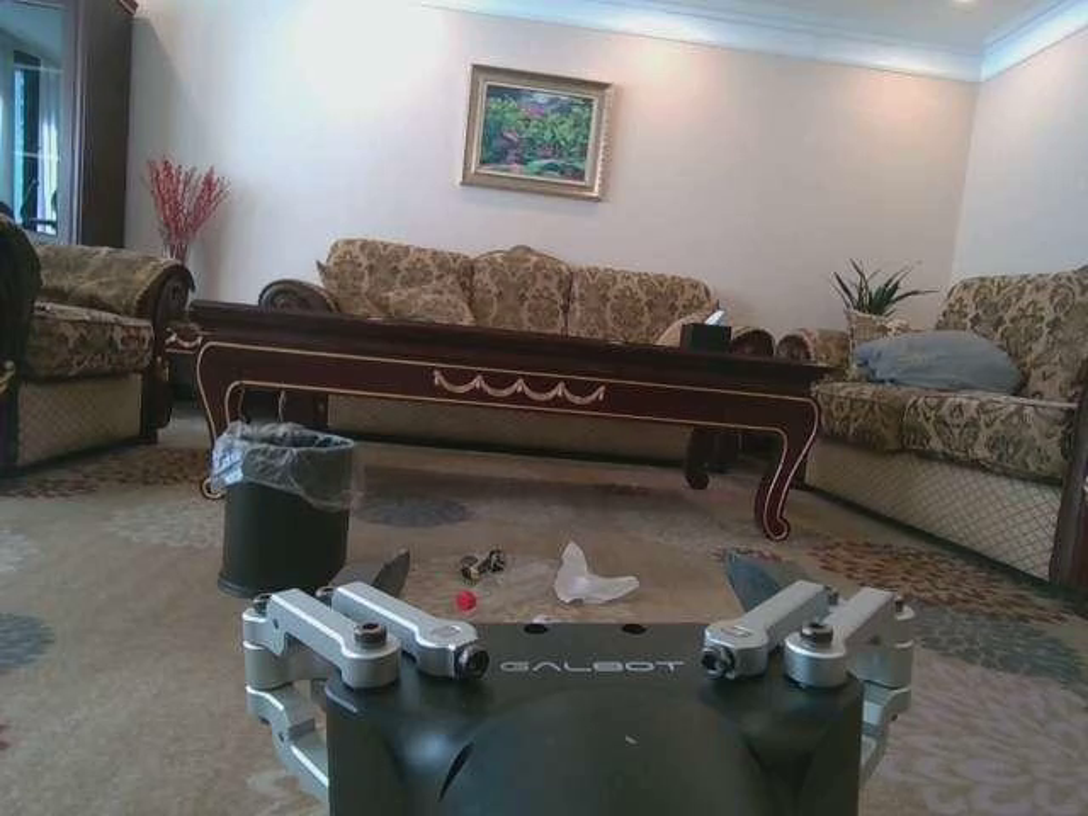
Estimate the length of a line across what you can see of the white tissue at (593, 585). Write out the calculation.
Actual size ≈ 12.4 cm
Edge pixels: (560, 567), (617, 599)
Size in the image = √((617 − 560)² + (599 − 567)²) = 65 px
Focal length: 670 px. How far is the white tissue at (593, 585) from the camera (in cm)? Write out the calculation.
Depth = focal length × actual size / size in the image = 670 × 12.4 / 65 = 127.8 cm
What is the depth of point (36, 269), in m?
1.567
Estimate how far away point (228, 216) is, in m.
3.580
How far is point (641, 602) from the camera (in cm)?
127.5
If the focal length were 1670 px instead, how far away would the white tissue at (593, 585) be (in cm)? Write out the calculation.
Depth = focal length × actual size / size in the image = 1670 × 12.4 / 65 = 318.6 cm
